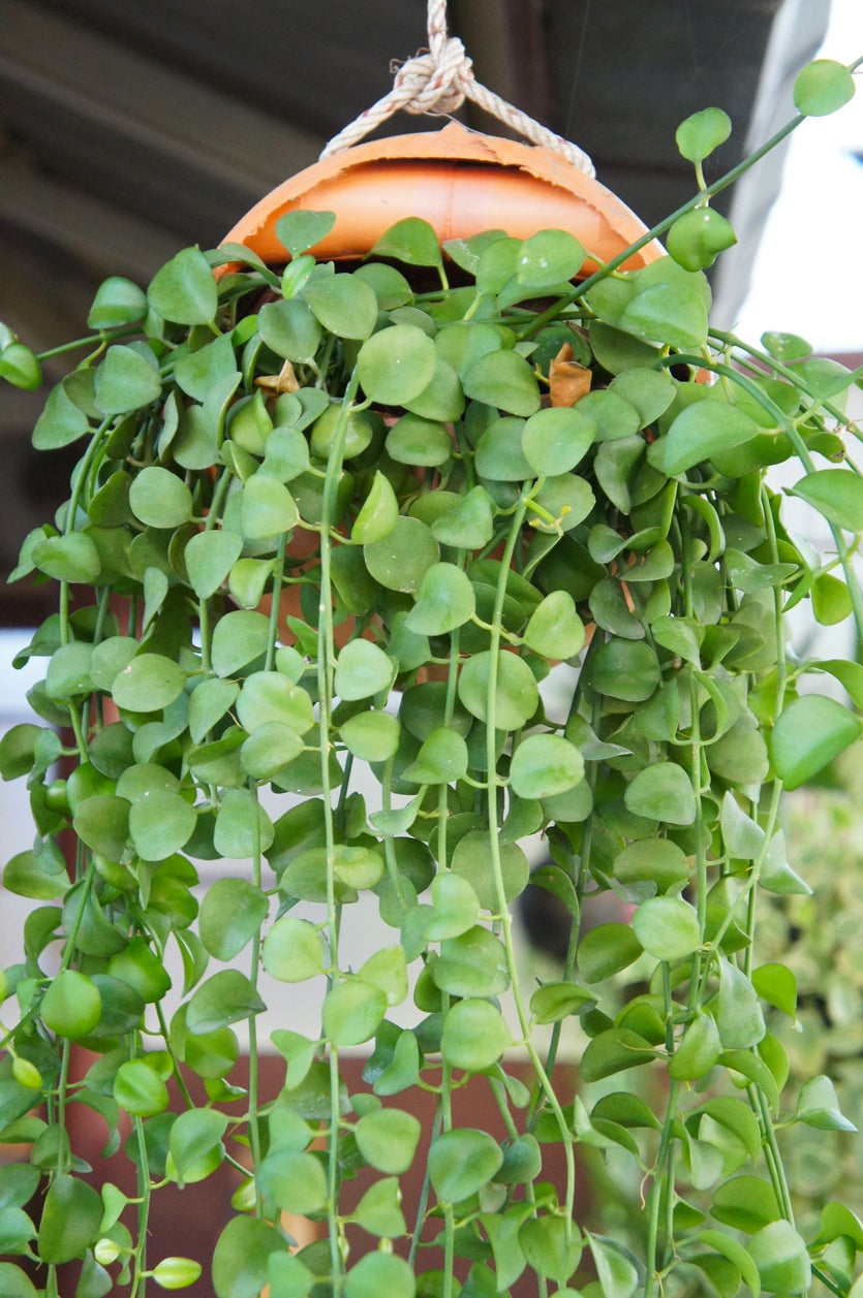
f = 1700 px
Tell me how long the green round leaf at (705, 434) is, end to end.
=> 2.5 centimeters.
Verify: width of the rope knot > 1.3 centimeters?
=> Yes.
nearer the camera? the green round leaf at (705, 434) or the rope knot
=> The green round leaf.
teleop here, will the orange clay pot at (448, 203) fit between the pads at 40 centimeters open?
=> Yes.
